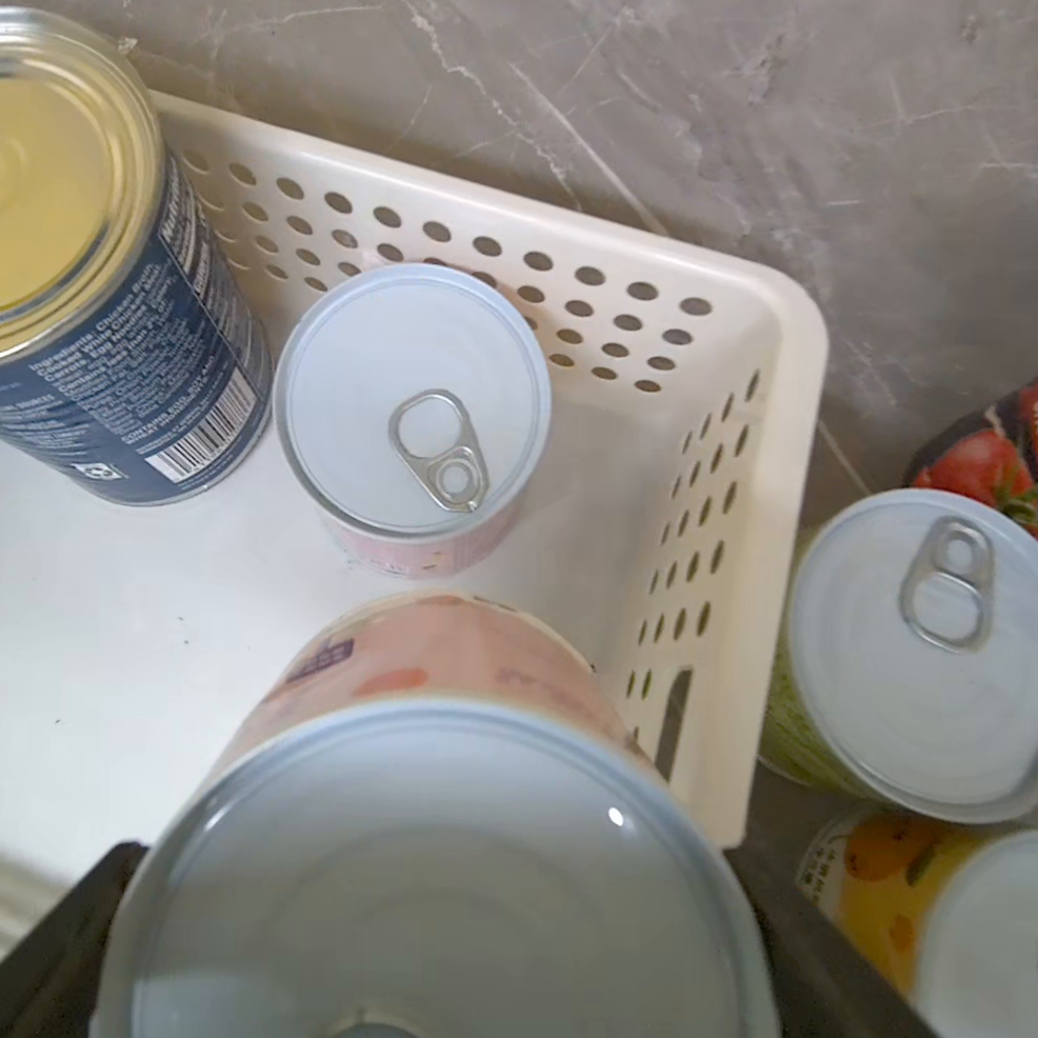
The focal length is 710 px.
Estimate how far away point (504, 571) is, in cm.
24.0
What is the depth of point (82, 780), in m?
0.226
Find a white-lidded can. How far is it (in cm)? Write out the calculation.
Location: (414, 379)
Opposite edges: (306, 490), (534, 340)
Size in the image = √((534 − 306)² + (490 − 340)²) = 273 px
Real size ≈ 7.4 cm
Depth = focal length × real size / size in the image = 710 × 7.4 / 273 = 19.2 cm
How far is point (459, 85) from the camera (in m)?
0.298
